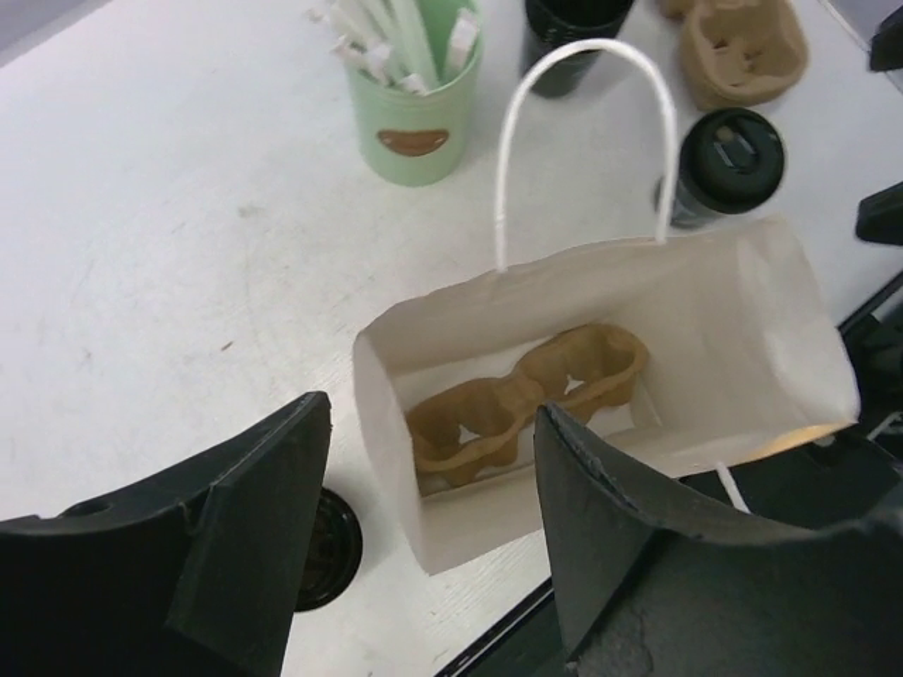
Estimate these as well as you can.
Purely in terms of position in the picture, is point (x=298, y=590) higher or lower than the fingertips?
Lower
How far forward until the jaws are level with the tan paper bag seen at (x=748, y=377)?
110 millimetres
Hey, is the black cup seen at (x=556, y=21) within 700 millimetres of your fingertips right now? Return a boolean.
True
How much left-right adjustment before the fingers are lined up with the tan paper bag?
Right 178 millimetres
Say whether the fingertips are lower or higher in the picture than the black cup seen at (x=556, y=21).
Lower
